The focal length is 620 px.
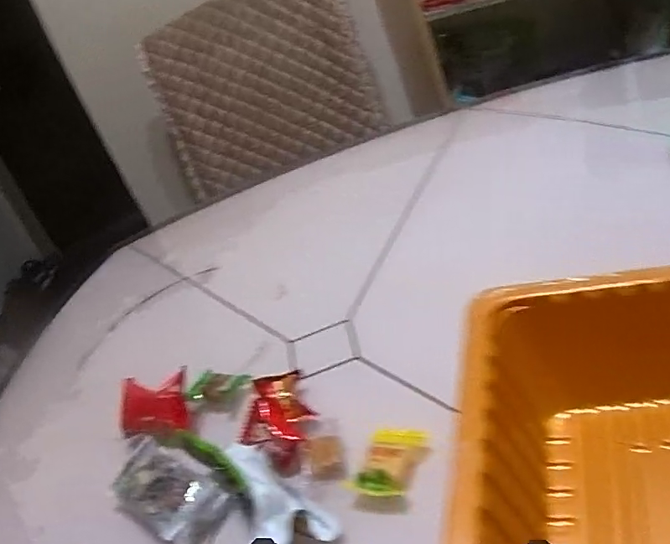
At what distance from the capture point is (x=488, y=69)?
144.9 centimetres

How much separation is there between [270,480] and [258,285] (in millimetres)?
242

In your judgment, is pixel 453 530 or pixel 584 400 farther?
pixel 584 400

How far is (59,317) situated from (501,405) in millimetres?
564

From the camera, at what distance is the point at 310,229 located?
1.931ft

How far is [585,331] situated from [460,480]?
0.370ft

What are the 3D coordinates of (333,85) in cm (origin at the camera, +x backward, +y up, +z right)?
(-126.4, 38.9, -1.0)

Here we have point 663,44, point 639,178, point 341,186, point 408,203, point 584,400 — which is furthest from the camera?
point 663,44

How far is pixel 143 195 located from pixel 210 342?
1202mm

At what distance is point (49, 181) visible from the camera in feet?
9.883

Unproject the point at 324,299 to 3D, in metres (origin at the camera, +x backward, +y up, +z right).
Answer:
(-0.479, -0.021, -0.008)

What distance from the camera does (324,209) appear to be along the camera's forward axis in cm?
61.2

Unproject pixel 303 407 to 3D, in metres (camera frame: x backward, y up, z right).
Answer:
(-0.370, -0.081, -0.019)

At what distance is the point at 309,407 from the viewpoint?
0.371 m

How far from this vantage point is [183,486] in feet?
1.087

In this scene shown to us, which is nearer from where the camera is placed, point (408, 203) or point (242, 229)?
point (408, 203)

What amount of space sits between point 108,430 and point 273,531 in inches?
8.74

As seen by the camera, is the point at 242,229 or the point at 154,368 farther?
the point at 242,229

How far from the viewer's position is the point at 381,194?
1.962 ft

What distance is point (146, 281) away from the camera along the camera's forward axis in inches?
25.22

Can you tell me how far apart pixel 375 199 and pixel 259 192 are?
18.1 centimetres

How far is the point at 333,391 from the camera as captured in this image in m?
0.389

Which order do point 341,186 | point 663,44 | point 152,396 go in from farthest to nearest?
point 663,44, point 341,186, point 152,396
